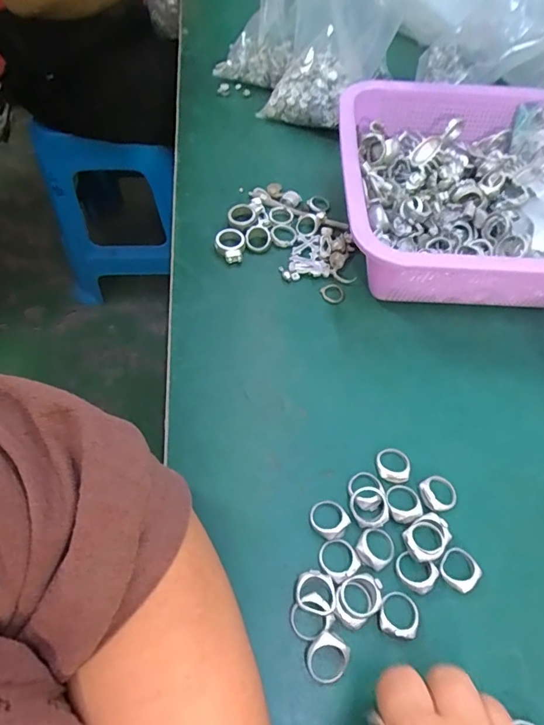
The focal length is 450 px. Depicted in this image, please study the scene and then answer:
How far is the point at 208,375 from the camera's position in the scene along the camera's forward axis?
0.335 metres

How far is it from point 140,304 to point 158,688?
112.5cm

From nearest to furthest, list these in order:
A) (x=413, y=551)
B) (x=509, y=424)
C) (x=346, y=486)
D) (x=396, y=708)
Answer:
1. (x=396, y=708)
2. (x=413, y=551)
3. (x=346, y=486)
4. (x=509, y=424)

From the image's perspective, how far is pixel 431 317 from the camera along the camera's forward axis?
1.204 feet

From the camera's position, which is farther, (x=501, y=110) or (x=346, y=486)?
(x=501, y=110)

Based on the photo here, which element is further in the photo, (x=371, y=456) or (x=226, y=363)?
(x=226, y=363)

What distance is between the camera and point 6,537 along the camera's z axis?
17.0cm

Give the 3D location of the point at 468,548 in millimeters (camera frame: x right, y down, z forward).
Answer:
(123, 116, 280)

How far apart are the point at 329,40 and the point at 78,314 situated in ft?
3.268

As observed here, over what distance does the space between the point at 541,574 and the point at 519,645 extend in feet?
0.144

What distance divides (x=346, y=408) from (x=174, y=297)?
16.8 centimetres

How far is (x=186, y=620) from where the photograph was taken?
0.198 m

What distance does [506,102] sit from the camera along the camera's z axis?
1.332ft

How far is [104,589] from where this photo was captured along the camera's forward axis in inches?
6.95

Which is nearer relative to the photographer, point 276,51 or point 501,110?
point 501,110

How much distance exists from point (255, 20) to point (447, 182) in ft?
0.989

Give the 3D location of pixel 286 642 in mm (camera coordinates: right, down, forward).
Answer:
(8, 156, 248)

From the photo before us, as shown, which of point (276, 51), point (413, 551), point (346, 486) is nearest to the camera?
point (413, 551)

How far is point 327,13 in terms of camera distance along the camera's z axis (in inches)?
17.73

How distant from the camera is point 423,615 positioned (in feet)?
0.851

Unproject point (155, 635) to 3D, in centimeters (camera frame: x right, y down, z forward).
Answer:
(-5.0, 11.7, 19.1)

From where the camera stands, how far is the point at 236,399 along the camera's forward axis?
329mm

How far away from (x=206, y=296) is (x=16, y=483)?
0.224 m
